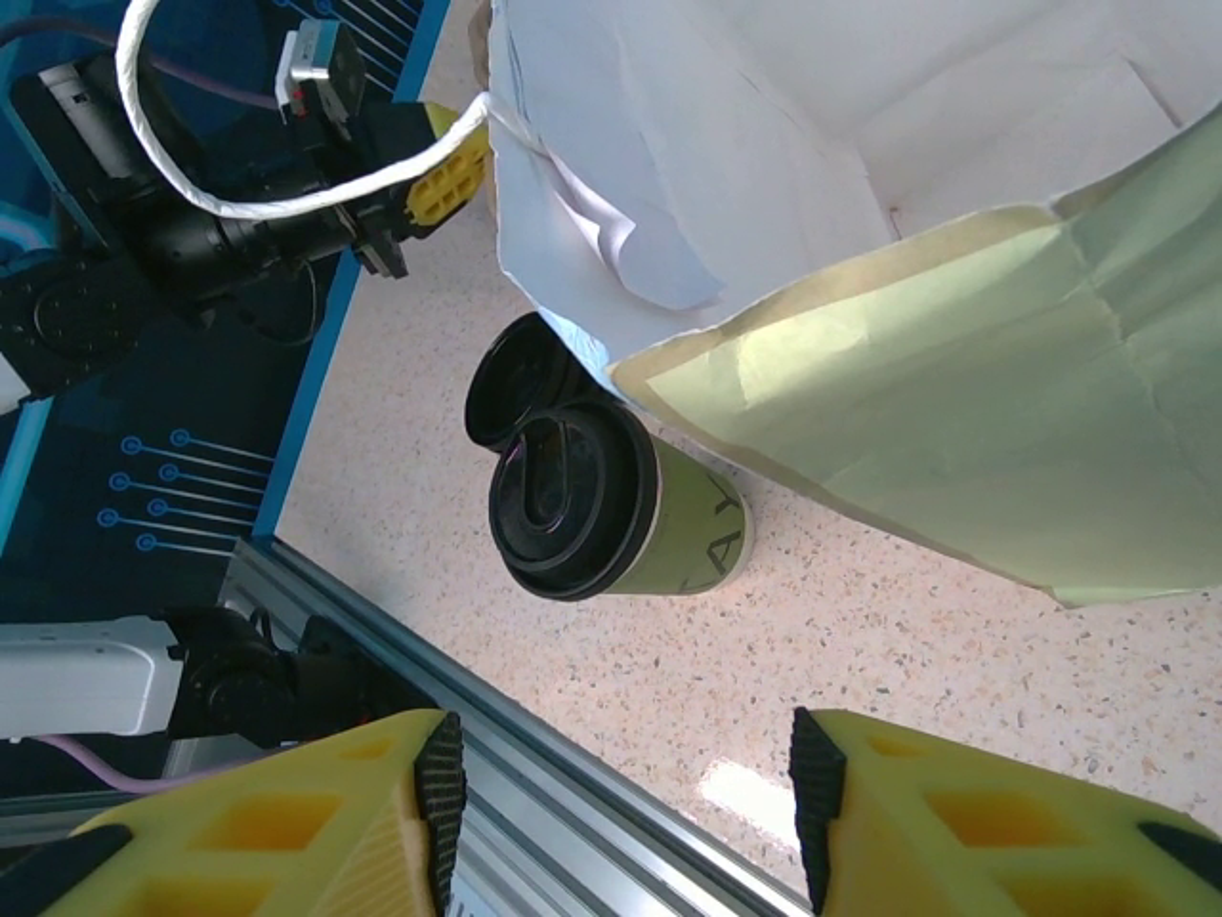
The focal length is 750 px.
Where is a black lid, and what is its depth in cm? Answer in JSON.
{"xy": [575, 482], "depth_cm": 30.6}
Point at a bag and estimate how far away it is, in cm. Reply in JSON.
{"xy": [892, 247], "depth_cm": 7.6}
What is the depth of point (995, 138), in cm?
34.6
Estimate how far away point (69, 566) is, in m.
0.700
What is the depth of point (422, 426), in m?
0.614
